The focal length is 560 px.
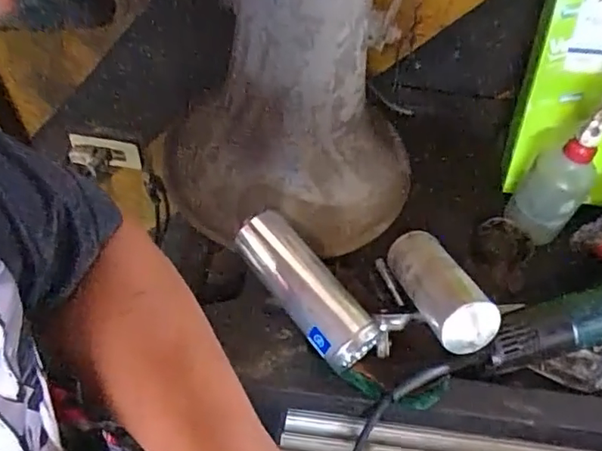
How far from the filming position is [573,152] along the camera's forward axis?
591mm

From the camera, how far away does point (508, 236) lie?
0.677m

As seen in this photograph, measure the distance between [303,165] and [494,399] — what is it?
0.302m

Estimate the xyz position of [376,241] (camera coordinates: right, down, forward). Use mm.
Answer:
(87, 19, 652)

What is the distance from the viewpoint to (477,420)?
0.548 meters

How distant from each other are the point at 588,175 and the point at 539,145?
92mm

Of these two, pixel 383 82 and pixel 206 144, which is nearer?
pixel 206 144

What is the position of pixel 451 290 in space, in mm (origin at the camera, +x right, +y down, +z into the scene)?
(138, 59, 519)

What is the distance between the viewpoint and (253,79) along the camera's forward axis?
22.63 inches

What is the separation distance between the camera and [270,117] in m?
0.586

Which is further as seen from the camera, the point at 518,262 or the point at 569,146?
the point at 518,262

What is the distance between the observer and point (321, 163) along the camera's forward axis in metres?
0.601

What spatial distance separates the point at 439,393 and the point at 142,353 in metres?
0.328

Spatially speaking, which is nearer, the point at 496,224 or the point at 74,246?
the point at 74,246

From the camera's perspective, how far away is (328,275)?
0.563m

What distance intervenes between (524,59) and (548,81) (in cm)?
12.0

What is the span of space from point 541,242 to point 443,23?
312 millimetres

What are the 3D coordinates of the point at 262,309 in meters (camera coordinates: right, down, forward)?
(-0.041, 0.088, 0.593)

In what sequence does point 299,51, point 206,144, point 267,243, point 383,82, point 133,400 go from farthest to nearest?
point 383,82
point 206,144
point 267,243
point 299,51
point 133,400

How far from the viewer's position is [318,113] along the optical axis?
560 millimetres

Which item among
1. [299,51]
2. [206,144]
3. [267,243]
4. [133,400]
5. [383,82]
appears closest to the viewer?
[133,400]

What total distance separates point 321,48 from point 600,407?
43.6 centimetres

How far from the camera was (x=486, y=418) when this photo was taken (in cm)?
54.4
